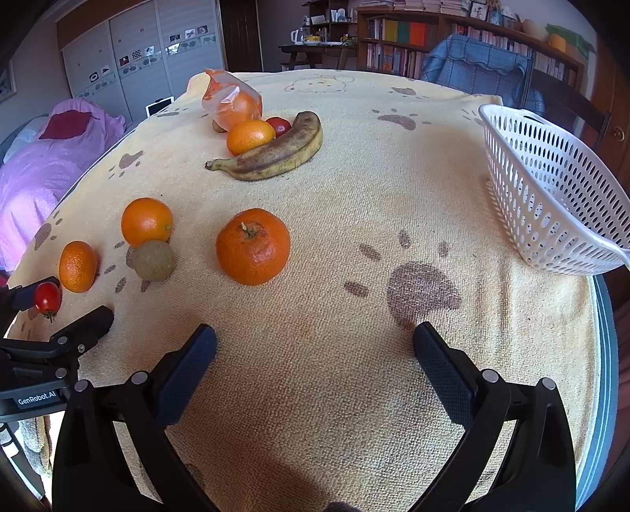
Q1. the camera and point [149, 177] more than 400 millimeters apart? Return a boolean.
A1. False

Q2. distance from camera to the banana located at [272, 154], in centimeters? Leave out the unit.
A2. 17.0

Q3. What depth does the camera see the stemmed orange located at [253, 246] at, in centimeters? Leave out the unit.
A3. 11.1

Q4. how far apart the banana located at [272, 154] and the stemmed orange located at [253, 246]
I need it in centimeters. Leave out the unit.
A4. 9.4

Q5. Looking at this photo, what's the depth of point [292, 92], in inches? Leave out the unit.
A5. 12.5

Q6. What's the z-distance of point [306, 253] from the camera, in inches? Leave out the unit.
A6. 5.6

